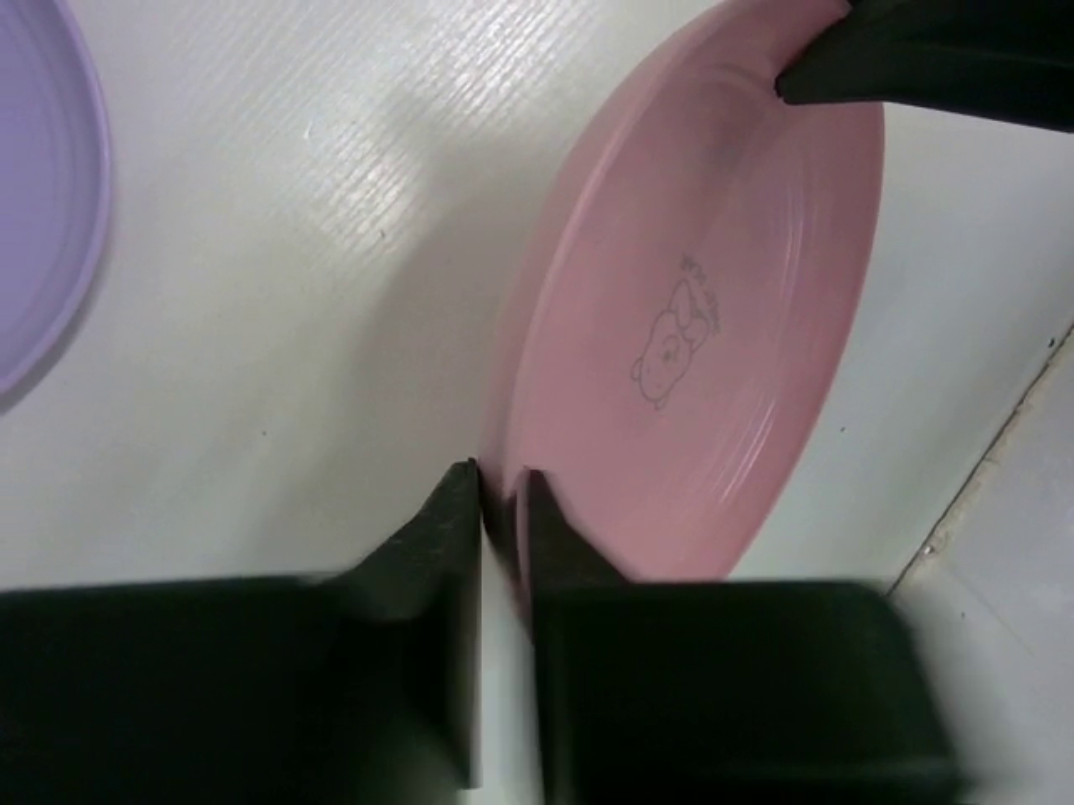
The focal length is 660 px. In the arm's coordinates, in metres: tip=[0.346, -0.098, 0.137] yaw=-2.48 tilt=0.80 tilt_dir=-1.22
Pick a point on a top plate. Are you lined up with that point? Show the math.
Top plate: at (680, 314)
Spot straight below the gripper: (430, 413)
Offset right in the image ~ 0.064 m
Offset up in the image ~ 0.039 m
Image right, in the arm's axes = (cos(yaw), sin(yaw)) = (cos(-2.48), sin(-2.48)) = (-0.789, -0.614)
Image up, in the arm's axes = (-sin(yaw), cos(yaw)) = (0.614, -0.789)
Move = offset right * image right + offset up * image up = 0.064 * (-0.789, -0.614) + 0.039 * (0.614, -0.789) = (-0.027, -0.070) m
Goal = tip + move = (0.346, -0.098) + (-0.027, -0.070) = (0.319, -0.168) m
Distance to move = sqrt((-0.027)**2 + (-0.070)**2) = 0.075 m
Lined up (within 0.02 m)? 0.075 >= 0.02, so no
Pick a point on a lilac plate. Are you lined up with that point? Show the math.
Lilac plate: at (54, 126)
Spot straight below the gripper: (430, 413)
Offset right in the image ~ -0.119 m
Offset up in the image ~ 0.101 m
Image right, in the arm's axes = (cos(yaw), sin(yaw)) = (cos(-2.48), sin(-2.48)) = (-0.789, -0.614)
Image up, in the arm's axes = (-sin(yaw), cos(yaw)) = (0.614, -0.789)
Move = offset right * image right + offset up * image up = -0.119 * (-0.789, -0.614) + 0.101 * (0.614, -0.789) = (0.156, -0.007) m
Goal = tip + move = (0.346, -0.098) + (0.156, -0.007) = (0.502, -0.105) m
Distance to move = sqrt(0.156**2 + (-0.007)**2) = 0.156 m
Lined up (within 0.02 m)? 0.156 >= 0.02, so no
